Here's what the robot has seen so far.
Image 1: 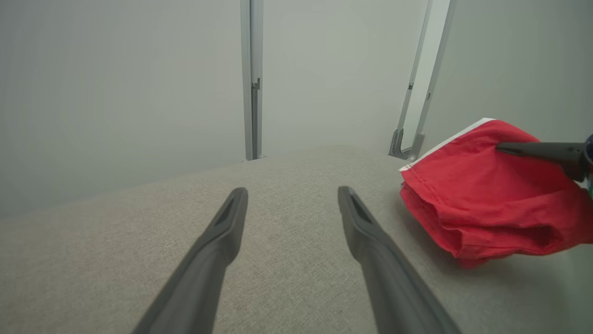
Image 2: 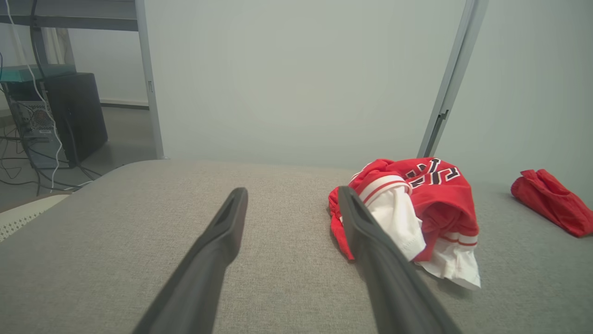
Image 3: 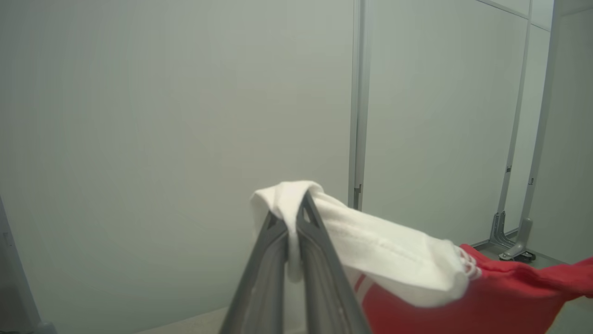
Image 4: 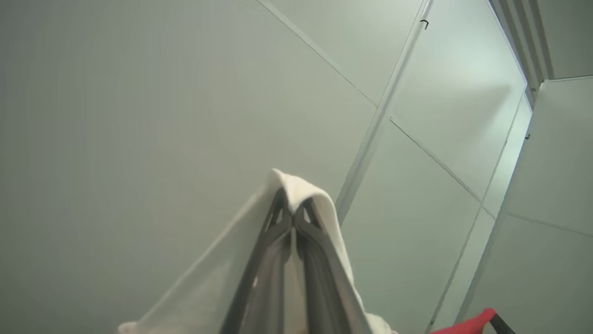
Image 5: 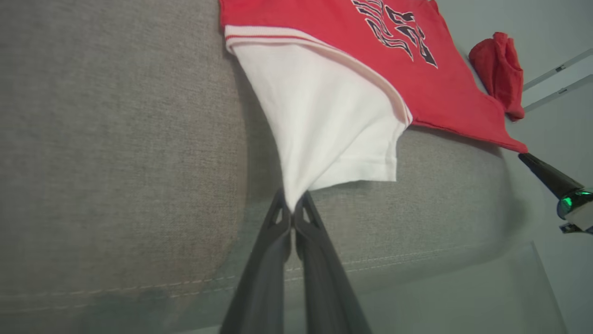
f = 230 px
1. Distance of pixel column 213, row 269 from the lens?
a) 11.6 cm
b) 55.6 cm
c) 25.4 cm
a
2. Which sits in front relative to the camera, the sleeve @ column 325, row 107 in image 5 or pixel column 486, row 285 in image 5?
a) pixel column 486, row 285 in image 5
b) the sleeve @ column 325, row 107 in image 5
b
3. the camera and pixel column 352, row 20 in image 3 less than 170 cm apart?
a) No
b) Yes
b
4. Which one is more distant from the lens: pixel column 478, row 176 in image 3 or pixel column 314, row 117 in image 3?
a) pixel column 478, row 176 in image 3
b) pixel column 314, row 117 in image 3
a
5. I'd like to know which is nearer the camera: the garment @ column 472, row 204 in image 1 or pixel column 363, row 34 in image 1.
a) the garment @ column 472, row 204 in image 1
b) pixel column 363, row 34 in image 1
a
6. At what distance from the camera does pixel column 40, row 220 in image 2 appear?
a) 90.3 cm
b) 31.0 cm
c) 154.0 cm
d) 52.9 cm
b
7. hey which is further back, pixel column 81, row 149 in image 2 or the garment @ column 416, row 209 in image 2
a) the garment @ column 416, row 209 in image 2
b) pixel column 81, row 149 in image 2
b
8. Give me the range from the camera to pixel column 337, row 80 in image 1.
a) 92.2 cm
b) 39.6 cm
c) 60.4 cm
a
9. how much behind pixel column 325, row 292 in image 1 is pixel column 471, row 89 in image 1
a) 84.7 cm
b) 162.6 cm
a
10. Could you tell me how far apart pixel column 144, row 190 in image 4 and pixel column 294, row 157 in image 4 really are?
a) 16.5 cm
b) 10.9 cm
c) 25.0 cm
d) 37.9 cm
d
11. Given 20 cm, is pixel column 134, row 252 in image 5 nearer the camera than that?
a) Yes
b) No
a
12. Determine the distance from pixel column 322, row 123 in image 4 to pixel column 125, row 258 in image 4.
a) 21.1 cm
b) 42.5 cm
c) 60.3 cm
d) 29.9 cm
c
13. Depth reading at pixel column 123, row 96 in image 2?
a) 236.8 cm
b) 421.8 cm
a
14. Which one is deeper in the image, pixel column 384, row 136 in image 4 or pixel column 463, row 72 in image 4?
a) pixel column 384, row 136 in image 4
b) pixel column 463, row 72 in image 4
b
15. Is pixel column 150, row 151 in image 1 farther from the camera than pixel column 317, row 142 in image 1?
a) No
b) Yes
a
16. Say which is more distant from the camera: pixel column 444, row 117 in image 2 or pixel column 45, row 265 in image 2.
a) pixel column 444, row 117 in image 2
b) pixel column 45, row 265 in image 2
a
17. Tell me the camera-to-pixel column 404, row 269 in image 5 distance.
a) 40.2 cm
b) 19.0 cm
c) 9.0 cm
b
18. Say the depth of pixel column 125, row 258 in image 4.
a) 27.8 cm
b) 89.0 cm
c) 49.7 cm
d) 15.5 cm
c
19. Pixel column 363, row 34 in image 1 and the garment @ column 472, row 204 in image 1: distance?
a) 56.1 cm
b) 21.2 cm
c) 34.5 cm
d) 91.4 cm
d
